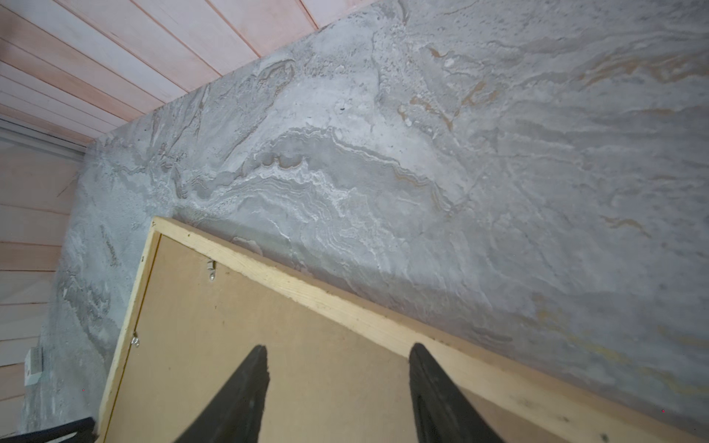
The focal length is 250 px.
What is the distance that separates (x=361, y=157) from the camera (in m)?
0.180

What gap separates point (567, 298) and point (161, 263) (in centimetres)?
34.4

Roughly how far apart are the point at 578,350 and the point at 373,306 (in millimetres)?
91

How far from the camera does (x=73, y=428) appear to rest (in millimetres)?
270

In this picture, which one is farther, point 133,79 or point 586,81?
point 133,79

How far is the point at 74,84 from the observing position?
0.365 metres

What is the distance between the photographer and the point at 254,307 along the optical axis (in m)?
0.193

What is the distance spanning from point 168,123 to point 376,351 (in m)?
0.397

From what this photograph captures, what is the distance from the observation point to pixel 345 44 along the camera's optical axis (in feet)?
0.679

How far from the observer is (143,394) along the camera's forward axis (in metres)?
0.253

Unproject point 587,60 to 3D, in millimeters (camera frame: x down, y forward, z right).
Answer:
(-72, 122, 123)

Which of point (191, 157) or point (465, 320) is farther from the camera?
point (191, 157)

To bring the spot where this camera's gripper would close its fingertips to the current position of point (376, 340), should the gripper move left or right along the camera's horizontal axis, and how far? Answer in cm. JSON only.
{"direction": "right", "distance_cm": 2.1}

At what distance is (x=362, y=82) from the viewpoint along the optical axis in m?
0.191

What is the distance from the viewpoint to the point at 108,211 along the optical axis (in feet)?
1.405

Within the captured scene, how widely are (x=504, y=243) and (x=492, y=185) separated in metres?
0.030

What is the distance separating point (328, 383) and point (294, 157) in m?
0.161

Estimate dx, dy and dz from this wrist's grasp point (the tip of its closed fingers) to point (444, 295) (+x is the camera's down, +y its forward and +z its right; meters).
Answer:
(-0.010, 0.042, 0.060)

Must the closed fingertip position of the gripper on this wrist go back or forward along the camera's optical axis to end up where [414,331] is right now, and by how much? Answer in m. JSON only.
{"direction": "forward", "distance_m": 0.028}

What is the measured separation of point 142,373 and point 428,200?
328 millimetres

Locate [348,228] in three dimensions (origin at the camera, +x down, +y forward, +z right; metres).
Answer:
(0.008, 0.174, 0.007)

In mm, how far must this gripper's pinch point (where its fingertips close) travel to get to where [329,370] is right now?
75

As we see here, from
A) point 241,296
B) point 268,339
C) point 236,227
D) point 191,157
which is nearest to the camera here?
point 268,339

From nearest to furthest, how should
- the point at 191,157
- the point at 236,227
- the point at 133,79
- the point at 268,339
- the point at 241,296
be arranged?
the point at 268,339 < the point at 241,296 < the point at 236,227 < the point at 191,157 < the point at 133,79

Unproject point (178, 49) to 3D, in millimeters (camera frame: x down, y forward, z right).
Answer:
(-176, 276, -178)

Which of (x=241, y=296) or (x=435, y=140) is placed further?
(x=241, y=296)

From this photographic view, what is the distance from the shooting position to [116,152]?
458 millimetres
